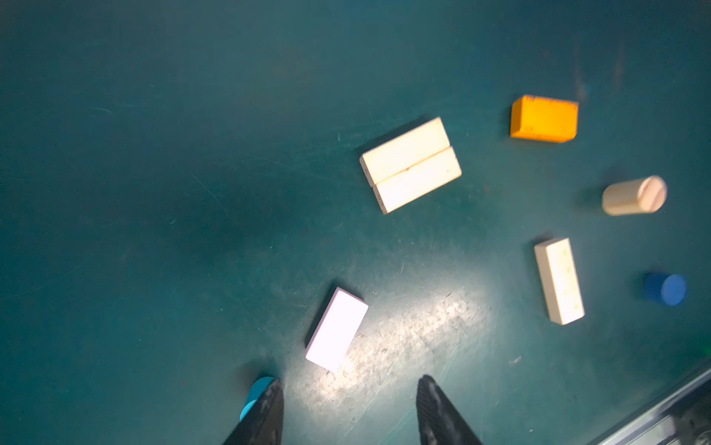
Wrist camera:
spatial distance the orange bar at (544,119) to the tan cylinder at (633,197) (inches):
4.3
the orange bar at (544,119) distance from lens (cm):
22.7
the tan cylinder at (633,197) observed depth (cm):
23.3
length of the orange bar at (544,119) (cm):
6.2
